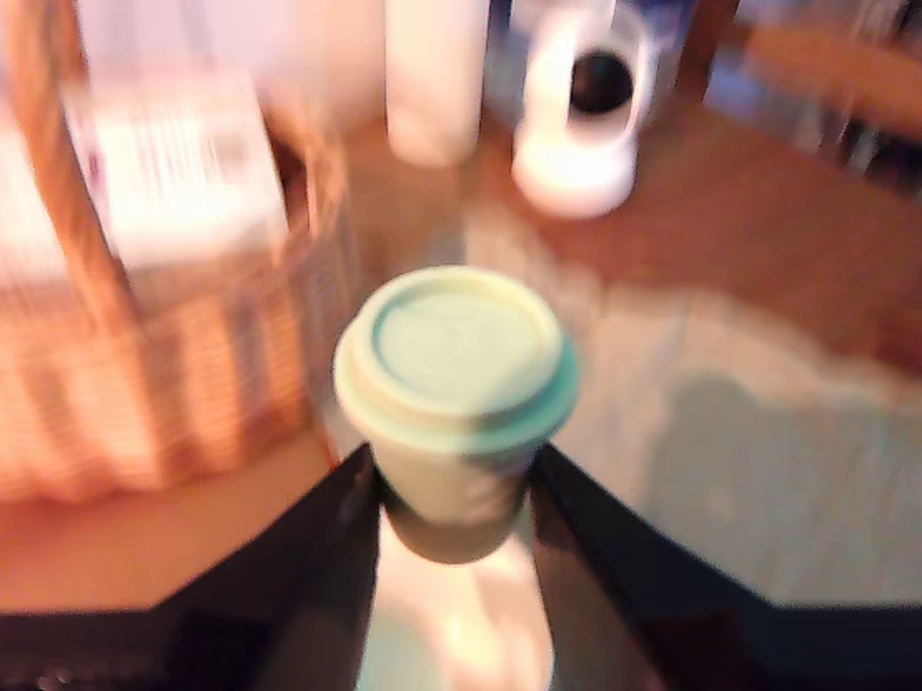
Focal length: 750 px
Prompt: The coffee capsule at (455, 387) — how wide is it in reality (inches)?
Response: 1.3 inches

